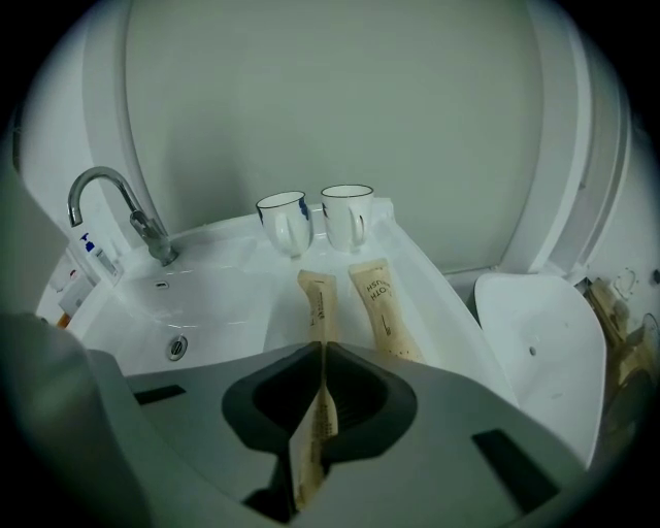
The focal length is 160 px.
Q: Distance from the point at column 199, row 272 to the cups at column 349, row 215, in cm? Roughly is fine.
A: Somewhere around 29 cm.
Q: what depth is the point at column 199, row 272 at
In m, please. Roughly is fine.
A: Its depth is about 0.25 m.
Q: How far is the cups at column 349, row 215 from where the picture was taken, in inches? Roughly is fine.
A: Roughly 8 in from the viewpoint.
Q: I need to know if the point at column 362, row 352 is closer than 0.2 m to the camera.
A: yes
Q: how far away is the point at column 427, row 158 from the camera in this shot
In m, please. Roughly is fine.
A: Somewhere near 0.34 m.
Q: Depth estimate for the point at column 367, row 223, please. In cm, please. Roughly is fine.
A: It's about 21 cm away.
